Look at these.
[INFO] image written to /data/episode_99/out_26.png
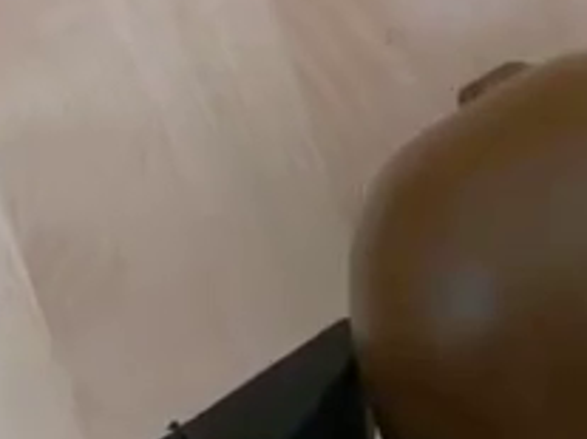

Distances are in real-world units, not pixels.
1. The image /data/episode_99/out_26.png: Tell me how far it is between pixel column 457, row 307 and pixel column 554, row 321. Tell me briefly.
Around 0.9 centimetres.
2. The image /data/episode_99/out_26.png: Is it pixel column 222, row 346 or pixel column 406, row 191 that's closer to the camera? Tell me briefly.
Closer: pixel column 406, row 191
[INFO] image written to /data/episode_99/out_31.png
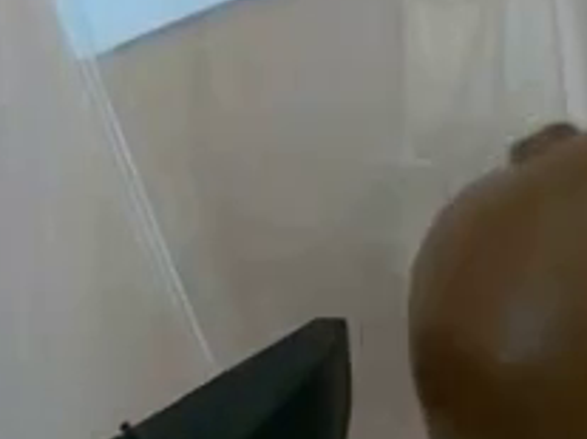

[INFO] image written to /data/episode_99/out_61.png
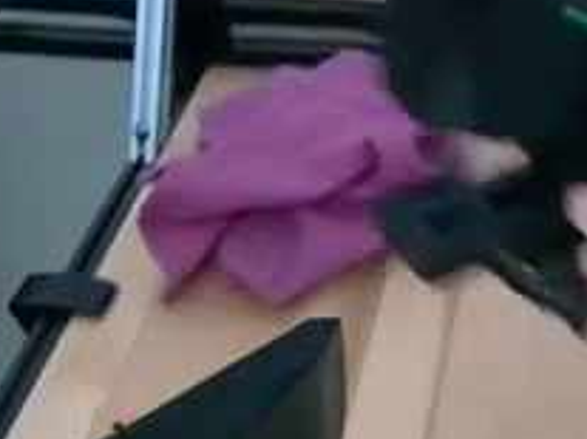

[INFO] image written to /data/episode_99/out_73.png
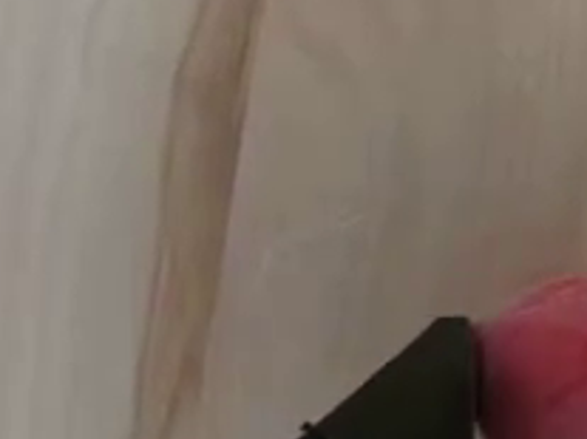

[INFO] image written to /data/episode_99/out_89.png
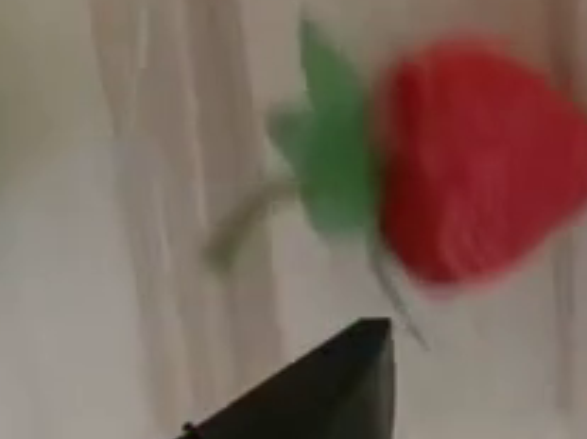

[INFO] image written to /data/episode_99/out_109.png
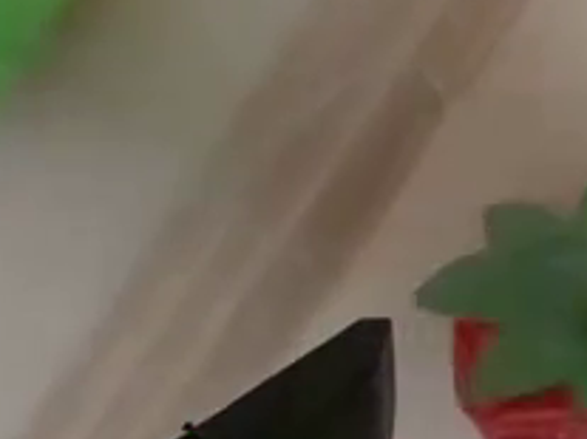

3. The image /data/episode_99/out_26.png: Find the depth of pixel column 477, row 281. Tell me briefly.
8.2 centimetres or so.
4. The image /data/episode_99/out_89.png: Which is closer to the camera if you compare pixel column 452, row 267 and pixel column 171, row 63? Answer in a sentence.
Pretty sure it's pixel column 452, row 267.
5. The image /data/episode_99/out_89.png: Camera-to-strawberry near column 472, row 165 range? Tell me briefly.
Around 11.0 centimetres.
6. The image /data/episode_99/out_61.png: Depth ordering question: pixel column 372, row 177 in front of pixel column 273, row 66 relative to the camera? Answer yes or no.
yes
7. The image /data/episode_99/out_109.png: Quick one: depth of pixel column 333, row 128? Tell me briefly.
Approximately 12.6 centimetres.
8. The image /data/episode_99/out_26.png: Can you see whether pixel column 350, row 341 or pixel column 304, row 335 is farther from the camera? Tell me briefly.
Farther: pixel column 304, row 335
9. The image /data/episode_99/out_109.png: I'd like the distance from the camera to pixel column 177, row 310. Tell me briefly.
13.6 centimetres from the camera.
